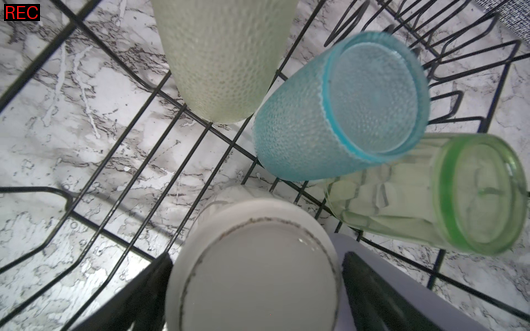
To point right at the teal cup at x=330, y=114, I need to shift 0.031 metres right and 0.069 metres up.
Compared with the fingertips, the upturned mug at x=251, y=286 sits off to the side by 0.001 metres left.
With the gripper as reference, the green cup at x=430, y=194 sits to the right.
